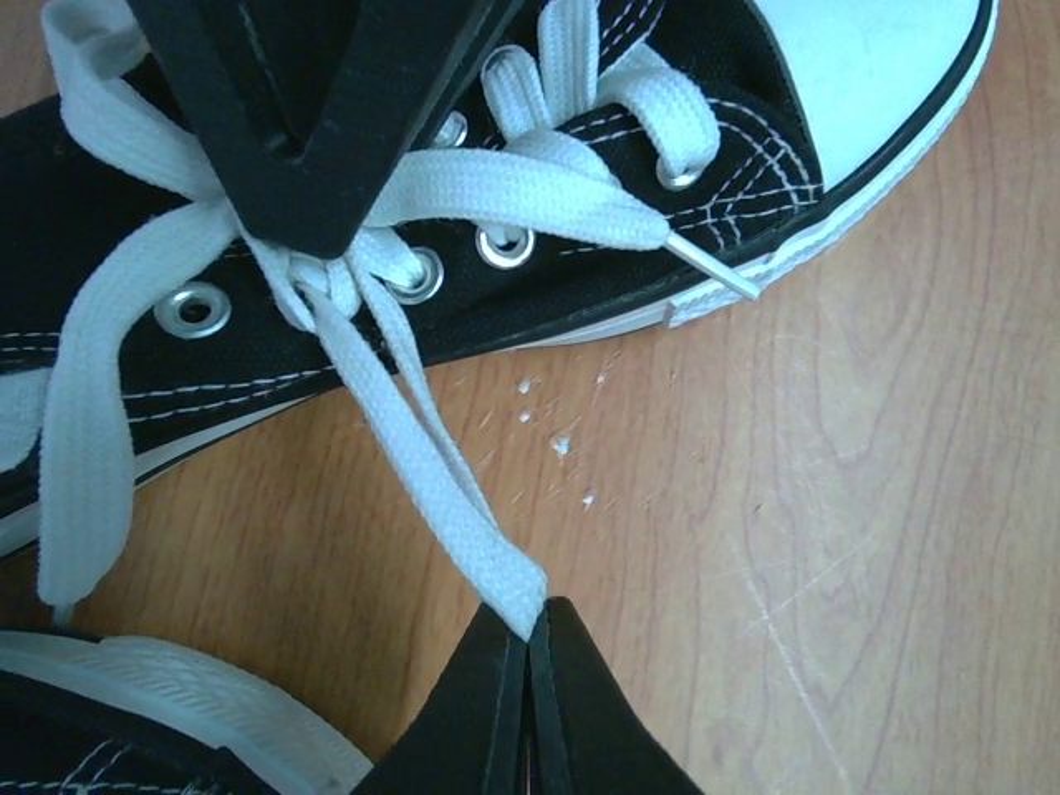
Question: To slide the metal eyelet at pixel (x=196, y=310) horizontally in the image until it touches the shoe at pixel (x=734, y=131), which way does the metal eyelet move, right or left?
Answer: Right.

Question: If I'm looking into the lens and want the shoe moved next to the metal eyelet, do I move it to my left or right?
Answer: Right.

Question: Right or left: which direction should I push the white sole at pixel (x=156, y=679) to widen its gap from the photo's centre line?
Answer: Left.

